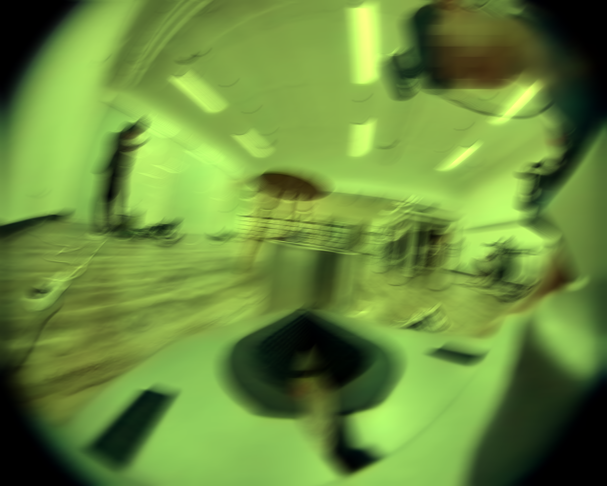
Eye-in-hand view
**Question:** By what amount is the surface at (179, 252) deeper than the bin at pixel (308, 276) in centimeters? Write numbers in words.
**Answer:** eighty centimetres

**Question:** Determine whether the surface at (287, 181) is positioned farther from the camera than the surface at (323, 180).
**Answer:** no

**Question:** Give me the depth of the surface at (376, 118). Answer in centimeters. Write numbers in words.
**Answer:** two hundred seventy-three centimetres

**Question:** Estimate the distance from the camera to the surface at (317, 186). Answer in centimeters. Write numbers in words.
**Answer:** one hundred one centimetres

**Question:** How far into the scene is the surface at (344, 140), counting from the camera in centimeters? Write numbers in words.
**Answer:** three hundred eighty-six centimetres

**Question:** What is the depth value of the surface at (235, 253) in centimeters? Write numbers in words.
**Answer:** one hundred fifty-four centimetres

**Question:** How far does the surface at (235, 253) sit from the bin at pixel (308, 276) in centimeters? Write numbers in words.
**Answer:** one hundred fifty centimetres

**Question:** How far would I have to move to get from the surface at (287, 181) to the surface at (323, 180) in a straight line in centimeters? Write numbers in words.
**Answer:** four hundred twenty-three centimetres

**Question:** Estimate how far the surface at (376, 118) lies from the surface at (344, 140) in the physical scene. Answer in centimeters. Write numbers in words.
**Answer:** one hundred twenty-six centimetres

